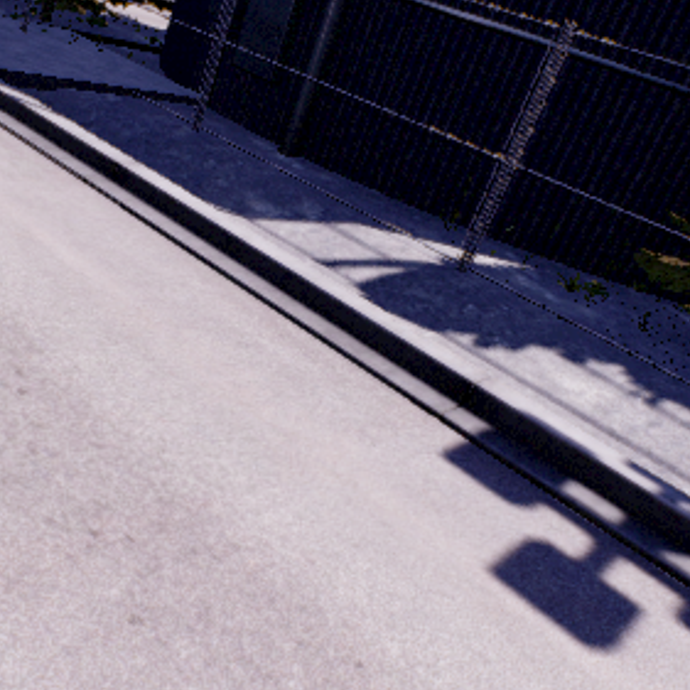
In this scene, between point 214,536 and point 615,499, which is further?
point 615,499

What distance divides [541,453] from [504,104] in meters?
7.39

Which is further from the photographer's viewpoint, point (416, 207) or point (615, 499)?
point (416, 207)

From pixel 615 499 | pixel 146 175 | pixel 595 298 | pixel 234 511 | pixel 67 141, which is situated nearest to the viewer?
pixel 234 511

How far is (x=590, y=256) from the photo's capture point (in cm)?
1286

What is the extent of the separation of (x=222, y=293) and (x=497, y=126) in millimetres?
6807

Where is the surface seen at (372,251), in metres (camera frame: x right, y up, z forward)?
(0.30, 1.22, 10.26)

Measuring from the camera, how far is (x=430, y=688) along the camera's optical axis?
12.7 ft

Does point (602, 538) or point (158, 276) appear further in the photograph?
point (158, 276)

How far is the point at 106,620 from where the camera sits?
3450mm

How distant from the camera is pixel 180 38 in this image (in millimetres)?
16315

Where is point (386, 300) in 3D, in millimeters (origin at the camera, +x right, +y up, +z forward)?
(447, 535, 9372)

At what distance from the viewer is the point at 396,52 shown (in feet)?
41.2

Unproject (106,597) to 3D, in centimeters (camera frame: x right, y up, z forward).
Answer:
(-111, -116, 356)

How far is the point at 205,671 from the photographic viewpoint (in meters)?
3.42

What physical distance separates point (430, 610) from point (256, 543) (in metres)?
1.01

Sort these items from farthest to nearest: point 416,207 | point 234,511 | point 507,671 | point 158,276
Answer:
point 416,207
point 158,276
point 234,511
point 507,671

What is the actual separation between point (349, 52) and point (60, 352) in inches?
366

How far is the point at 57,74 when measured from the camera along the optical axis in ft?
40.6

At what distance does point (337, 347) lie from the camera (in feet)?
22.9

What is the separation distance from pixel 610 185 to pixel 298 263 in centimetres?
657

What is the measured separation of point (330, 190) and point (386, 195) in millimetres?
1395

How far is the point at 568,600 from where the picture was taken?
16.2 ft
